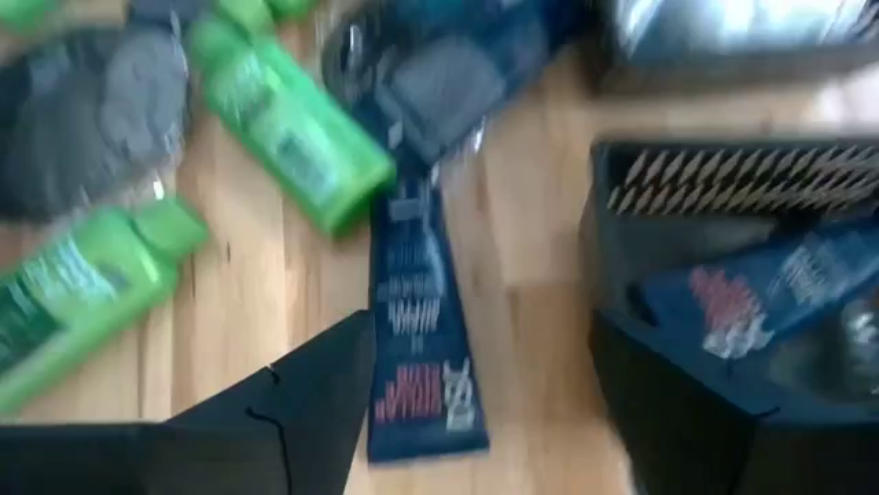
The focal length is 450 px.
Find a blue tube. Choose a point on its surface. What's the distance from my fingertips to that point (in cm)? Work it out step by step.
Where the fingertips would meet: pixel (491, 324), depth ≈ 10.9 cm
Blue tube: pixel (739, 301), depth ≈ 17.3 cm
Forward = object depth - fingertip depth = 17.3 - 10.9 = 6.4 cm
Right of the fingertips ≈ 10.3 cm
Down from the fingertips ≈ 0.2 cm
Straight-line distance = sqrt(forward^2 + right^2 + down^2) = sqrt(6.4^2 + 10.3^2 + 0.2^2) = 12.1 cm
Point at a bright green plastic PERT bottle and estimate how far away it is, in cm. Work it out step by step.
Location: (99, 275)
Edge pixels: (47, 245), (113, 335)
Apparent size = sqrt((113 - 47)^2 + (335 - 245)^2) = 112 px
Actual size ≈ 3.8 cm
Depth = focal length * actual size / apparent size = 450 * 3.8 / 112 = 15.3 cm
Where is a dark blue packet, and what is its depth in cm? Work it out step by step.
Location: (426, 404)
Edge pixels: (428, 180), (428, 455)
Apparent size = 455 - 180 = 275 px
Actual size ≈ 10.2 cm
Depth = focal length * actual size / apparent size = 450 * 10.2 / 275 = 16.7 cm
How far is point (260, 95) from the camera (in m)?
0.170
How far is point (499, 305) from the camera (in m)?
0.182
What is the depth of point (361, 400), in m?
0.093
